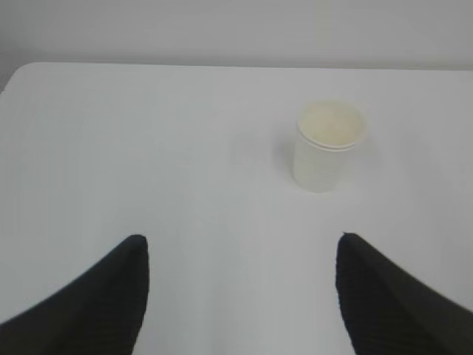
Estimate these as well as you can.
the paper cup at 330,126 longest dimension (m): 0.104
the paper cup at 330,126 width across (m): 0.060
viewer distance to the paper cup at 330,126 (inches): 16.1
